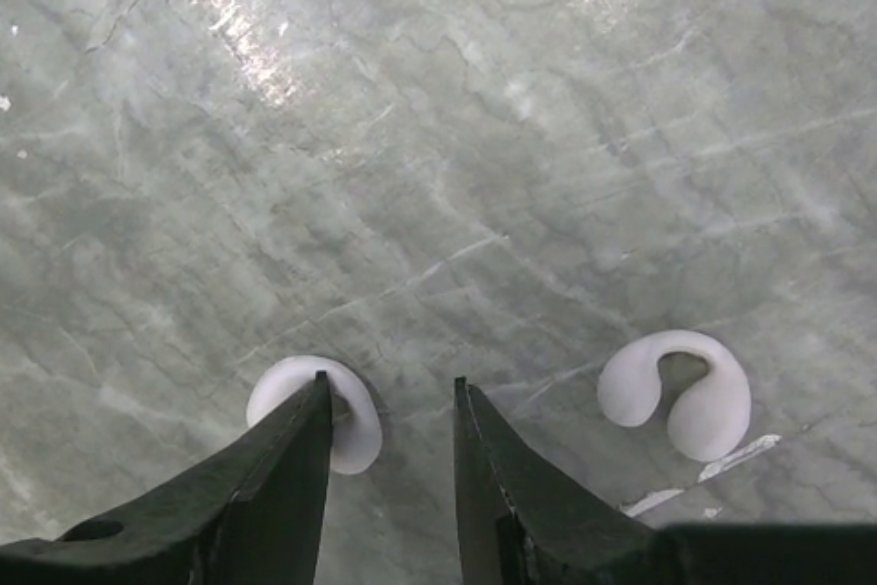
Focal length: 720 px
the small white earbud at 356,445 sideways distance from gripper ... Left by 0.007 m
